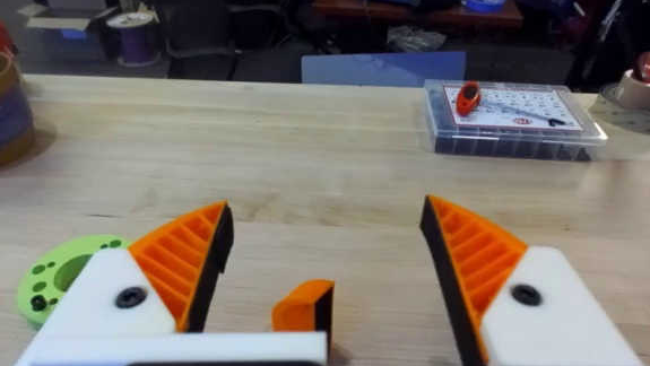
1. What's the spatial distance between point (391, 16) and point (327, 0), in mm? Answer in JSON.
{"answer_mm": 238}
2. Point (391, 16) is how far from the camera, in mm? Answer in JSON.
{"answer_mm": 1327}
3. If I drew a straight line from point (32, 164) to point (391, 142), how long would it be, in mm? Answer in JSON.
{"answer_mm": 425}
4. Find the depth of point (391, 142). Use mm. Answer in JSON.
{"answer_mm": 522}
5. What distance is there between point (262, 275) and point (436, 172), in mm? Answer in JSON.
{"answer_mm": 236}
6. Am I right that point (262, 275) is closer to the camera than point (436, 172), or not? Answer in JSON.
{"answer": true}
